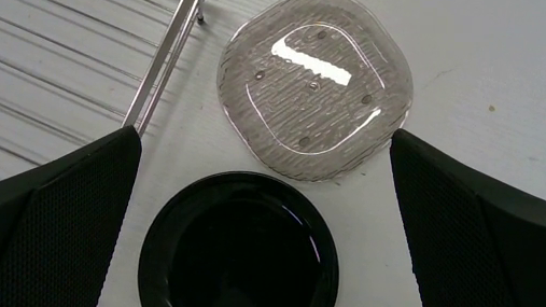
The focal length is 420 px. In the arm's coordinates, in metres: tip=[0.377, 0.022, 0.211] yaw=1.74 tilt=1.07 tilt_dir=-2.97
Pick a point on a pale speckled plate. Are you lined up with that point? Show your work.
Pale speckled plate: at (317, 89)
Spot straight below the gripper: (274, 155)
Gap right in the image: about 0.036 m
Gap up in the image: about 0.054 m
Image right, in the arm's axes = (cos(yaw), sin(yaw)) = (cos(1.74), sin(1.74)) = (-0.168, 0.986)
Image up, in the arm's axes = (-sin(yaw), cos(yaw)) = (-0.986, -0.168)
Move = gap right * image right + gap up * image up = 0.036 * (-0.168, 0.986) + 0.054 * (-0.986, -0.168) = (-0.059, 0.026) m
Target = tip + move = (0.377, 0.022) + (-0.059, 0.026) = (0.318, 0.048) m
Distance to move = sqrt((-0.059)^2 + 0.026^2) = 0.064 m
Lined up (within 0.02 m)? 0.064 >= 0.02, so no
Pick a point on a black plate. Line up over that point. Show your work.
Black plate: at (237, 265)
Spot straight below the gripper: (274, 155)
Gap right in the image: about -0.026 m
Gap up in the image: about -0.084 m
Image right, in the arm's axes = (cos(yaw), sin(yaw)) = (cos(1.74), sin(1.74)) = (-0.168, 0.986)
Image up, in the arm's axes = (-sin(yaw), cos(yaw)) = (-0.986, -0.168)
Move = gap right * image right + gap up * image up = -0.026 * (-0.168, 0.986) + (-0.084) * (-0.986, -0.168) = (0.087, -0.012) m
Target = tip + move = (0.377, 0.022) + (0.087, -0.012) = (0.464, 0.010) m
Distance to move = sqrt(0.087^2 + (-0.012)^2) = 0.088 m
Lined up already (within 0.02 m)? 0.088 >= 0.02, so no
